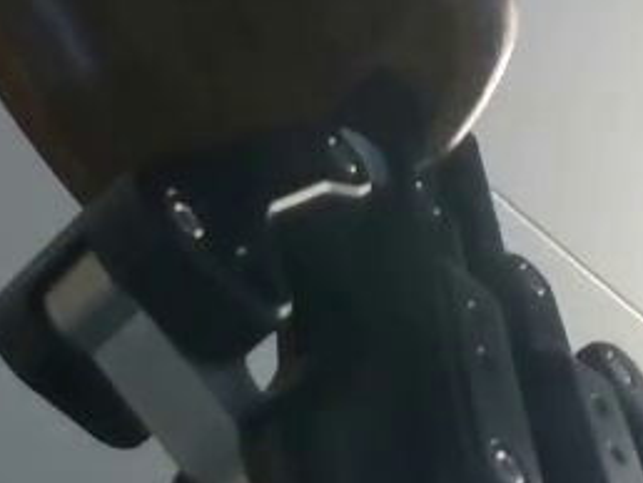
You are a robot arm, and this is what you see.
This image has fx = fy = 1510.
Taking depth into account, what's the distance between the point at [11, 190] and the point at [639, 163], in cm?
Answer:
65.7 cm
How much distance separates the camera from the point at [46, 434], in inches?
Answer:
65.0 in
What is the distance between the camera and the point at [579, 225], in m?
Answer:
1.667 m
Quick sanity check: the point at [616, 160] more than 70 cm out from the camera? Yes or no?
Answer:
yes
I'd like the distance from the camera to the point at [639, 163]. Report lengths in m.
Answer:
1.639 m
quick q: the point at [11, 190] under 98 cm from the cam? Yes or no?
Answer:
no
